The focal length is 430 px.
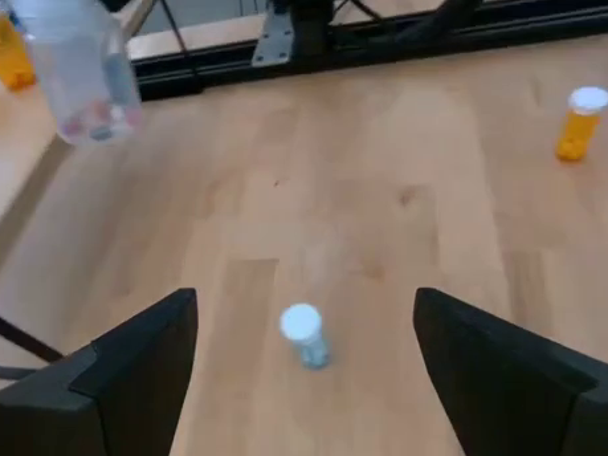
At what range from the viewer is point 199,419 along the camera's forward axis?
313mm

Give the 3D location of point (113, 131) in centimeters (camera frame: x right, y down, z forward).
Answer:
(-7.5, -3.8, 16.4)

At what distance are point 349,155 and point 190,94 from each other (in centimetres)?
27.0

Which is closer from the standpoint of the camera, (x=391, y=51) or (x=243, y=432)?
(x=243, y=432)

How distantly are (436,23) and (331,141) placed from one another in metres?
0.183

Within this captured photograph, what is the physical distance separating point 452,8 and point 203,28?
39.9 centimetres

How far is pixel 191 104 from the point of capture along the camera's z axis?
57.4 centimetres

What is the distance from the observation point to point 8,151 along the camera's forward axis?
32.2 centimetres

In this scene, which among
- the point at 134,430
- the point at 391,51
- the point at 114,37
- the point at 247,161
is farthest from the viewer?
the point at 391,51

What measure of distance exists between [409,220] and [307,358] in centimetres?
15.5

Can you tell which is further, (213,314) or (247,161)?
(247,161)

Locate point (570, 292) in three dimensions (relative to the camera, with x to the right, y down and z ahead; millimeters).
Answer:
(191, 46, 320)

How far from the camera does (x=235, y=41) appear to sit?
643mm

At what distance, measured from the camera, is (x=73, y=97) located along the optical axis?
15.0 cm

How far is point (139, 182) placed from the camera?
49.7cm

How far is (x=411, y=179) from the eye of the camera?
41.5 cm

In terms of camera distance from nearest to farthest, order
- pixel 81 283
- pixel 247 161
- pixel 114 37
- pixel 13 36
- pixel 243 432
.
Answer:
pixel 114 37 < pixel 243 432 < pixel 13 36 < pixel 81 283 < pixel 247 161

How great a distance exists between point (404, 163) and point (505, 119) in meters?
0.109

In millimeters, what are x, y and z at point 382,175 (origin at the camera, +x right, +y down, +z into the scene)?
(75, -51, 425)

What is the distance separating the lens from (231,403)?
0.317m

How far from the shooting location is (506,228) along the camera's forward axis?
1.190 feet

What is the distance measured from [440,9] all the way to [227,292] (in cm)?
38.7

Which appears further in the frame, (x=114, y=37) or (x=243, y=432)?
(x=243, y=432)
